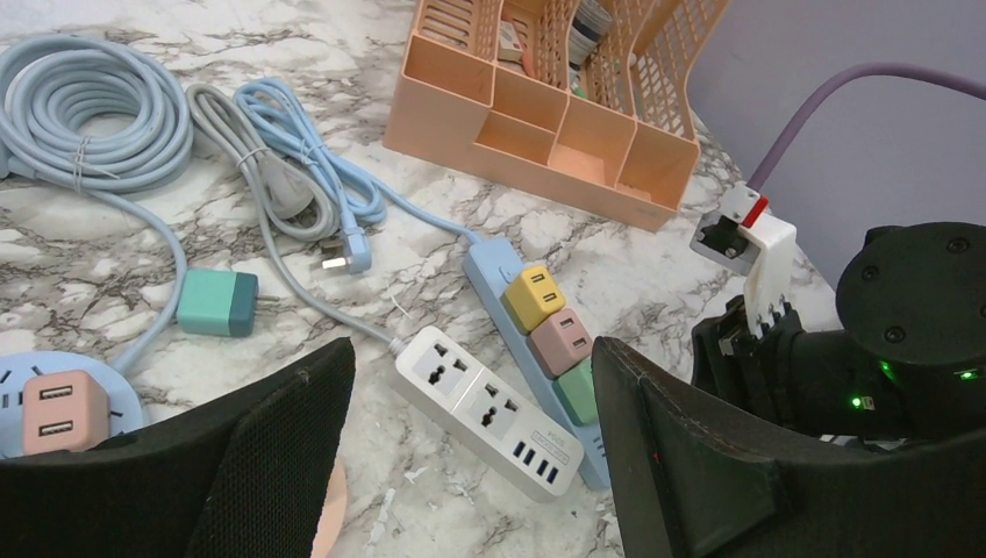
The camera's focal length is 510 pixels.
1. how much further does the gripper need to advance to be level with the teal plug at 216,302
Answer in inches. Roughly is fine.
5 in
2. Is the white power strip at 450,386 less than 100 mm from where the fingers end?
no
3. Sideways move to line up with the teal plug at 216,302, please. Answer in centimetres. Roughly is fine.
18 cm left
